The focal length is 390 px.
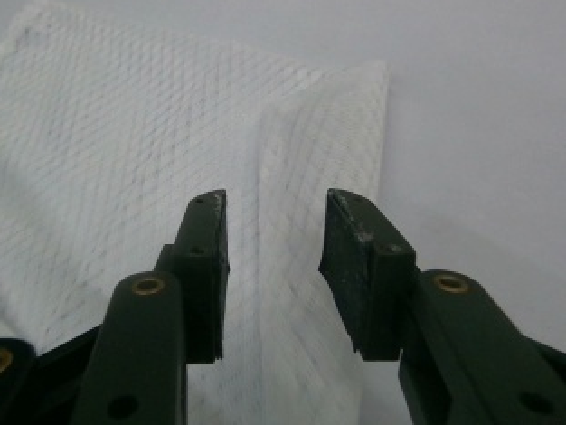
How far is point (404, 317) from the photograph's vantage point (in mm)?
76

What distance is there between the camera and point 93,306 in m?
0.15

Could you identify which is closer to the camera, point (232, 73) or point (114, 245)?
point (114, 245)

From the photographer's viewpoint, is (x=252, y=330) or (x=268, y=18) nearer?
(x=252, y=330)

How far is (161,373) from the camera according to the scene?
5.3 cm

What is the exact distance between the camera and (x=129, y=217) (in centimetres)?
16.5

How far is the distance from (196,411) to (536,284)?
0.398ft

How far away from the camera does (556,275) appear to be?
0.14 meters

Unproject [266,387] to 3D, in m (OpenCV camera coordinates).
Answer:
(-0.006, 0.058, 0.130)

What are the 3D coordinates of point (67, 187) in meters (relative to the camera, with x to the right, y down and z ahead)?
(-0.100, -0.012, 0.176)

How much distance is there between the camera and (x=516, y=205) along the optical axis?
150 millimetres

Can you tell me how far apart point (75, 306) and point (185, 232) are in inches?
3.82

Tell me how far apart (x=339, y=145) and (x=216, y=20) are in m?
0.11

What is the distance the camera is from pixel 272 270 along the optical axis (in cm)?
13.8

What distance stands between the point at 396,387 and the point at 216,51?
0.18 metres

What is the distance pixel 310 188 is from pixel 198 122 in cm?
6.8

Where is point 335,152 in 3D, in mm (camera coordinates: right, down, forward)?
(21, -25, 164)

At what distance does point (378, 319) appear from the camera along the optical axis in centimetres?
7.7

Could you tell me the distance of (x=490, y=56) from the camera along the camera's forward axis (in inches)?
7.11

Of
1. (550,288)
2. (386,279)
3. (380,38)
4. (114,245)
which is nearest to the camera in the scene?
(386,279)

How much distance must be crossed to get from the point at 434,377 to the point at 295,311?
0.204 ft

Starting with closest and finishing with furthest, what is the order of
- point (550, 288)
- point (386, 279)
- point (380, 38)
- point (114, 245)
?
point (386, 279) < point (550, 288) < point (114, 245) < point (380, 38)

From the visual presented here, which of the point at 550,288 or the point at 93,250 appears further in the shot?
the point at 93,250
